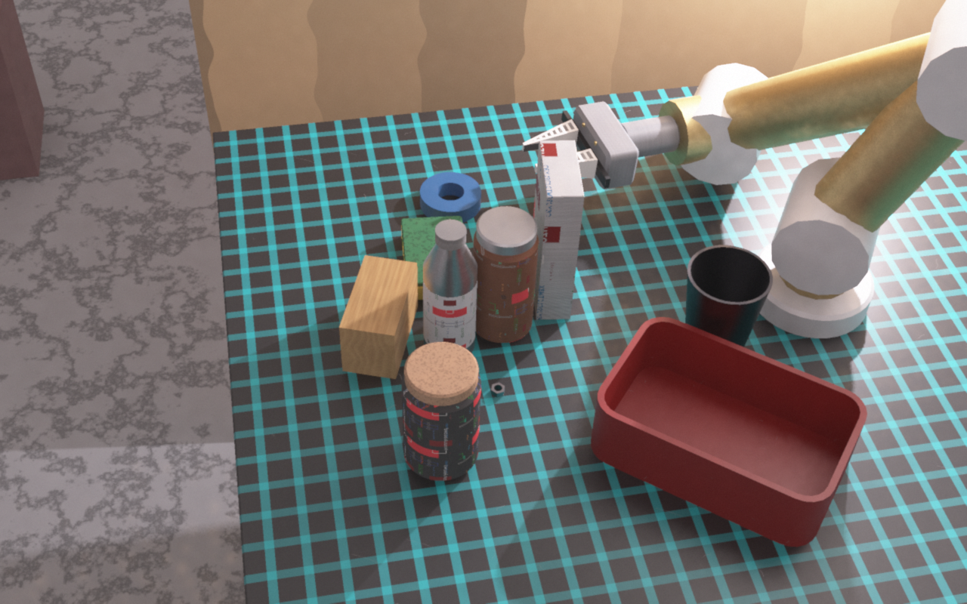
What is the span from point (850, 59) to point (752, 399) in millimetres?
350

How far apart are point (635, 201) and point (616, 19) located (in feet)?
1.154

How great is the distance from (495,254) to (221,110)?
62.8 cm

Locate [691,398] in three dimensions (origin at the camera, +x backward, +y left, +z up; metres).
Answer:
(-1.242, -0.210, -0.097)

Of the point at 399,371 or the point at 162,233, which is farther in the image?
the point at 162,233

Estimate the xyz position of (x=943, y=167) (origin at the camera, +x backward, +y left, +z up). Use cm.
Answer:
(-151.7, -56.7, 16.6)

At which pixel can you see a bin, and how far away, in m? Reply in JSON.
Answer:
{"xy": [729, 425], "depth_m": 1.219}

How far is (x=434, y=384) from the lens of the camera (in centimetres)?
108.4

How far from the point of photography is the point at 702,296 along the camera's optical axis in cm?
119.6

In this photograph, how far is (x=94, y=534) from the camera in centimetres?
203.5

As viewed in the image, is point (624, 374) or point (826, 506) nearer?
point (826, 506)

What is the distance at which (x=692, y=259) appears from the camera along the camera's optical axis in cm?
122.8

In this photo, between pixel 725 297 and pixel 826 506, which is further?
pixel 725 297

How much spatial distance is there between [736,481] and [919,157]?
0.346 meters

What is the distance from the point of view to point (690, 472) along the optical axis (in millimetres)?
1128

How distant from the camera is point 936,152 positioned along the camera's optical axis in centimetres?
113.2

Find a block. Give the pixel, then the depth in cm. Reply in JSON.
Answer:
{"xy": [379, 317], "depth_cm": 122.2}

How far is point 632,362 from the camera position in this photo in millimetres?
1216

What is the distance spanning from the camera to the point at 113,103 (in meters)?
2.853
